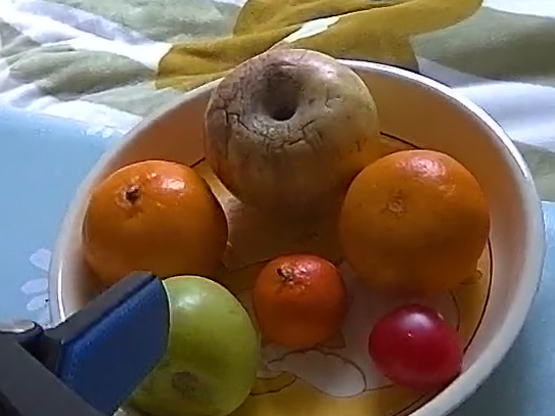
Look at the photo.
If the image were rotated by 180 degrees, would the brown wrinkly fruit near column 291, row 127 lie to the right or left of the green apple?

Left.

Which side of the photo, bottom or top, should a crop start from so that the brown wrinkly fruit near column 291, row 127 disappears before the small tangerine near column 297, row 298?

Top.

Along the image's horizontal, which way should someone push the green apple to move it toward the small tangerine near column 297, row 298, right or left?

Right.

Which border of the frame, right or left, lies nearest the red fruit near column 413, row 344?

Right.

If you stood in front of the camera facing into its lens, which hand would be on the side of the red fruit near column 413, row 344: right or left?

Left.

Would turning the camera left swing it toward or away from the bowl near column 517, row 178?

Away from.

